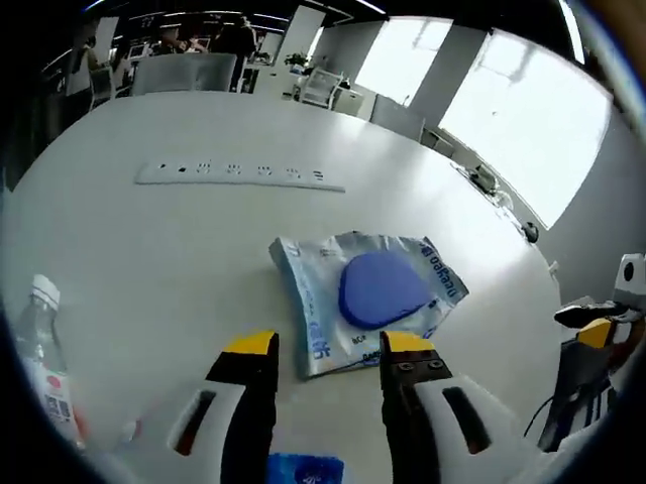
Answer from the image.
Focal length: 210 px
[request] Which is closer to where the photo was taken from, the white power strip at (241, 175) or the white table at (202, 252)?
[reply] the white table
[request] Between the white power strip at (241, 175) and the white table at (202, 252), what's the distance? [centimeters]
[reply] 12.8 cm
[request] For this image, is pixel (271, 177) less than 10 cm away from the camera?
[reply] no
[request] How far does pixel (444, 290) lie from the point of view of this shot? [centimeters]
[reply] 22.2 cm
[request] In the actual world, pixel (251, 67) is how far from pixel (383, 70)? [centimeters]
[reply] 224.2 cm
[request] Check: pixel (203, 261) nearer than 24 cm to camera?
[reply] yes
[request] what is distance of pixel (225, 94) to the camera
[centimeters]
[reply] 52.8 cm
